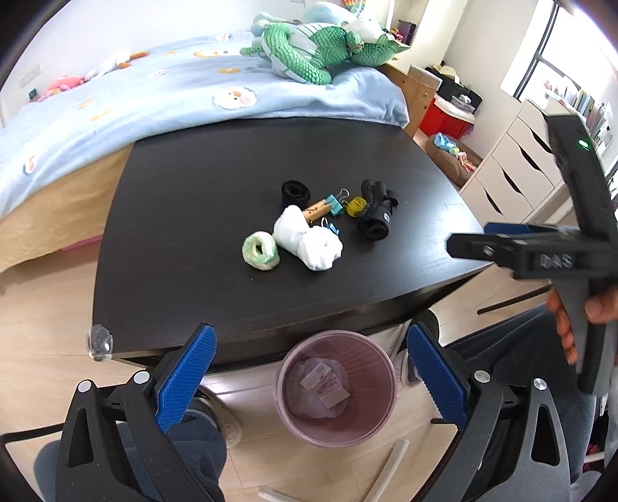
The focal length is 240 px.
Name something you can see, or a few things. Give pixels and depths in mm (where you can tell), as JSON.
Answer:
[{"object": "black strap", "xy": [377, 212], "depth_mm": 264}, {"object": "white tissue wad", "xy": [309, 241], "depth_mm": 225}, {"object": "black hair tie", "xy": [296, 193]}, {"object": "blue blanket", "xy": [155, 97], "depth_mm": 341}, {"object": "pink trash bin", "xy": [336, 390], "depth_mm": 504}, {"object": "green-white ring", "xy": [261, 251]}]

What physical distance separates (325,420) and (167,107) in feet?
2.397

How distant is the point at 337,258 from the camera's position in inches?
10.27

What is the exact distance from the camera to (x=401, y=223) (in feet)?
1.012

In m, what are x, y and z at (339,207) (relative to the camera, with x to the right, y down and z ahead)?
(0.034, -0.067, 0.288)

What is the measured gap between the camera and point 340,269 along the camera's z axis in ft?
0.836

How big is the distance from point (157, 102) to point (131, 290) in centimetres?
39.0

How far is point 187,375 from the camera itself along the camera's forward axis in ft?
0.258

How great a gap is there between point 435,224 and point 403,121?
0.326m

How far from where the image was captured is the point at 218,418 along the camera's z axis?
0.384m

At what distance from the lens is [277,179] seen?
30.9 cm

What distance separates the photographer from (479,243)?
127mm

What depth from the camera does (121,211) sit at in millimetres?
240

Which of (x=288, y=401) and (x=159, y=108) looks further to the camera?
(x=288, y=401)

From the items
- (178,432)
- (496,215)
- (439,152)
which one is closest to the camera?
(178,432)

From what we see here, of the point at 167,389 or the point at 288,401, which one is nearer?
the point at 167,389

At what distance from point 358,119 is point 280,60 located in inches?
8.68

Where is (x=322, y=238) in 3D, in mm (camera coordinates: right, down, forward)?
(10, -23, 236)
